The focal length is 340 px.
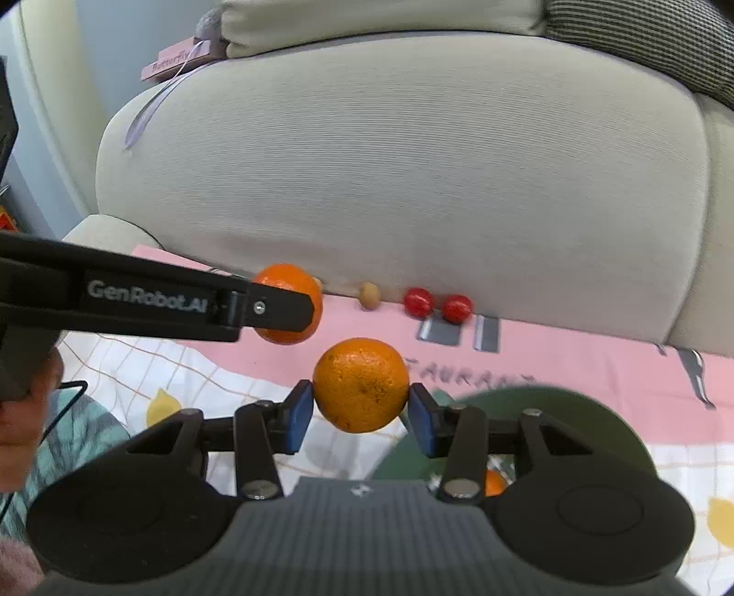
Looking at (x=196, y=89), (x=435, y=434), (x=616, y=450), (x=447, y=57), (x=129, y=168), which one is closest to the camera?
(x=435, y=434)

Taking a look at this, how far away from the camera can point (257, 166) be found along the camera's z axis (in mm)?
360

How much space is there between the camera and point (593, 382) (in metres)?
0.261

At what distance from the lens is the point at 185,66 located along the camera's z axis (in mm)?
383

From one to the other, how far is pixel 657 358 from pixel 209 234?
57.3 centimetres

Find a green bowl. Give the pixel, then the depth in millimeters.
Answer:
[574,413], 187 millimeters

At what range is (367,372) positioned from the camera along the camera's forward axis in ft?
0.442

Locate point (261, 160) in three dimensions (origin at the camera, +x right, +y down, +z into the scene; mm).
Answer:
(-120, -173, 355)

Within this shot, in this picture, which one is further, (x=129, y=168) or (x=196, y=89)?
(x=129, y=168)

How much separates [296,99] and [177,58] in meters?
0.305

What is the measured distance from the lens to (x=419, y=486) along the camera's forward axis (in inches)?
2.16

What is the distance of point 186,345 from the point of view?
33.6 centimetres

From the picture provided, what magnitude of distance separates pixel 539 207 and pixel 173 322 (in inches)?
12.01

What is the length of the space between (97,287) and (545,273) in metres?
0.341

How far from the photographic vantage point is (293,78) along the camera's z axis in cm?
31.0

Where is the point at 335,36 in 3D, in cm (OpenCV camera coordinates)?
(-3.5, -31.1, 29.6)

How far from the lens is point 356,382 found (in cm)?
13.4

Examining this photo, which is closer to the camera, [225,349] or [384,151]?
[384,151]
